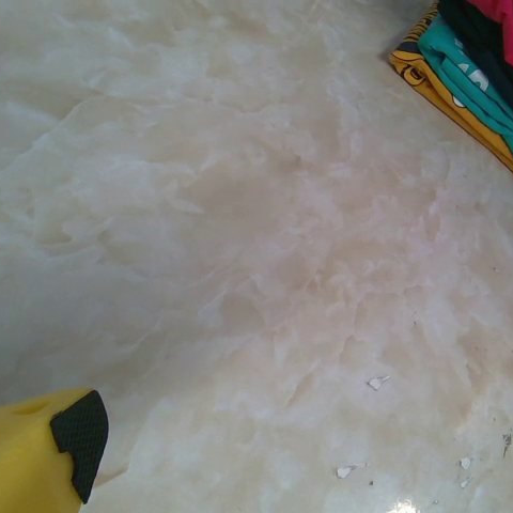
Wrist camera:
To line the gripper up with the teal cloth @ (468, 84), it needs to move 0.135 m right.
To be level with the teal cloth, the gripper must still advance 0.327 m.
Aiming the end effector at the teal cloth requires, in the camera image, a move up.
